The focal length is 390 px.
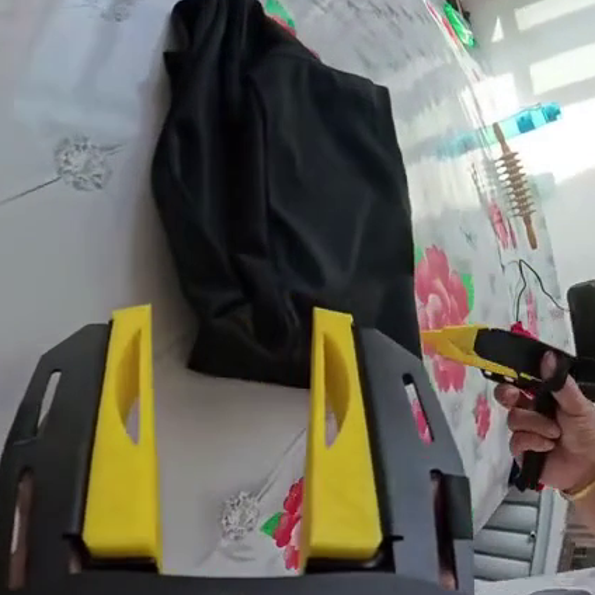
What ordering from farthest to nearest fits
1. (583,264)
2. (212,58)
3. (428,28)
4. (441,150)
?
(583,264), (428,28), (441,150), (212,58)

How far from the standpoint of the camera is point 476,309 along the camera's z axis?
585 mm

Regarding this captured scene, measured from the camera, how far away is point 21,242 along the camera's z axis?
0.140 meters

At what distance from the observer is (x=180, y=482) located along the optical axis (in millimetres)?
180

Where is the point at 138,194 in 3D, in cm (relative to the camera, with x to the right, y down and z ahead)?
(-8.1, -5.4, 18.9)

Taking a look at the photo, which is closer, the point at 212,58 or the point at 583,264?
the point at 212,58

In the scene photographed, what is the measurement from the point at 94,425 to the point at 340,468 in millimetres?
52

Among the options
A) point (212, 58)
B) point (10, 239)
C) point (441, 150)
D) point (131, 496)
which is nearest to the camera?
point (131, 496)

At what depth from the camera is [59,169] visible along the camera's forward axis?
0.518 feet

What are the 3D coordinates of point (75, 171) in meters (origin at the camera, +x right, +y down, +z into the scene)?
(-0.105, -0.062, 0.164)

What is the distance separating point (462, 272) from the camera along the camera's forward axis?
564 mm

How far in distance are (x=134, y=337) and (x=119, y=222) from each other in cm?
10.4

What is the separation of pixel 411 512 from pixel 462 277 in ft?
1.773

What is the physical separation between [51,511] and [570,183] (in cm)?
148.3

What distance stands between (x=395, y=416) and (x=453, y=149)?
27.97 inches

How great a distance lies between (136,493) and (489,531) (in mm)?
1425

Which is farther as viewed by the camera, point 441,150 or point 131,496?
point 441,150

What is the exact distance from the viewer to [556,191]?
115.0 centimetres

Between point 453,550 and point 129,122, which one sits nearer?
point 453,550

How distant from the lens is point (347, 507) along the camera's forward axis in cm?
6.7

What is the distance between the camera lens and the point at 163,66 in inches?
8.53

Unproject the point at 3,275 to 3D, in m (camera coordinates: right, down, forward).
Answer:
(-0.120, -0.010, 0.133)

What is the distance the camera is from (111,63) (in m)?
0.188
